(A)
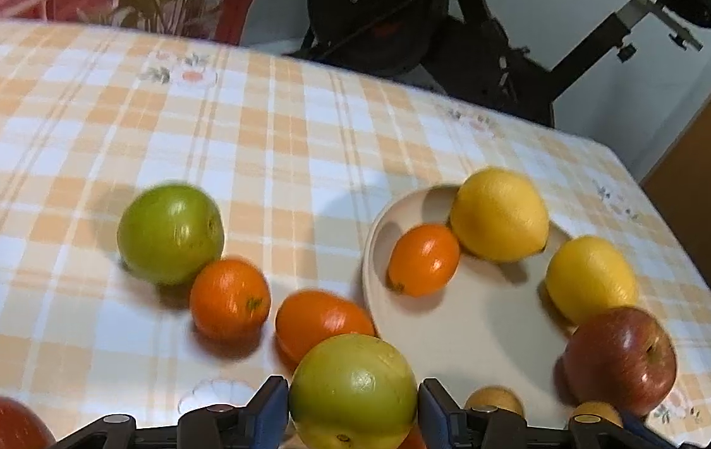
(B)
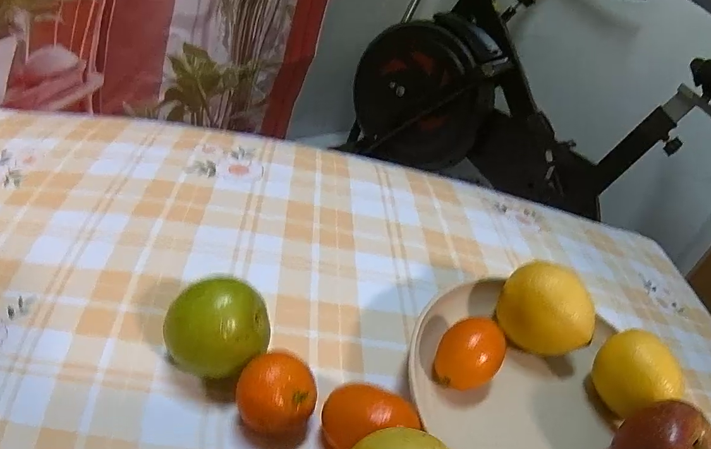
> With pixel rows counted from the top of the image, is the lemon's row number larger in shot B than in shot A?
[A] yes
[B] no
[A]
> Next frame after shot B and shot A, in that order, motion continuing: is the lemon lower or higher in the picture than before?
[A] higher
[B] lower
[A]
